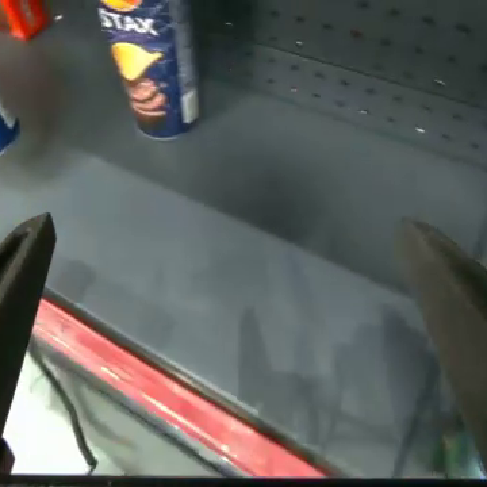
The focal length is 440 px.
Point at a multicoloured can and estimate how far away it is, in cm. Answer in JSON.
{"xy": [146, 25], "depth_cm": 34.2}
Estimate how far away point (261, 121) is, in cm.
46.6
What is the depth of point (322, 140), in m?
0.444
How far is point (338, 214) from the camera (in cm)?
39.8
